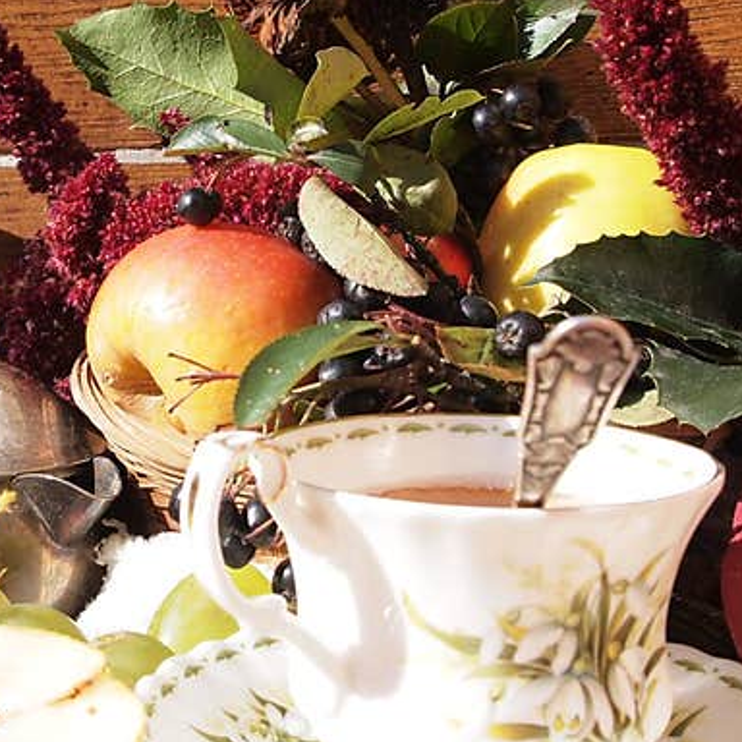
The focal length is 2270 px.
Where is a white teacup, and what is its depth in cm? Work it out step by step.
Position in the image: (466, 590)
Endpoints: (192, 528), (663, 632)
Apparent size = √((663 - 192)² + (632 - 528)²) = 482 px
Actual size ≈ 9.4 cm
Depth = focal length × actual size / apparent size = 2270 × 9.4 / 482 = 44.3 cm
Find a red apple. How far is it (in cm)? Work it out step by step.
Position in the image: (199, 317)
Endpoints: (99, 377), (302, 254)
Apparent size = √((302 - 99)² + (377 - 254)²) = 237 px
Actual size ≈ 6.2 cm
Depth = focal length × actual size / apparent size = 2270 × 6.2 / 237 = 59.4 cm
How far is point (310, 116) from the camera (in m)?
0.59
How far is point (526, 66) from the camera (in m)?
0.64
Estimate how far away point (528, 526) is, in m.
0.43
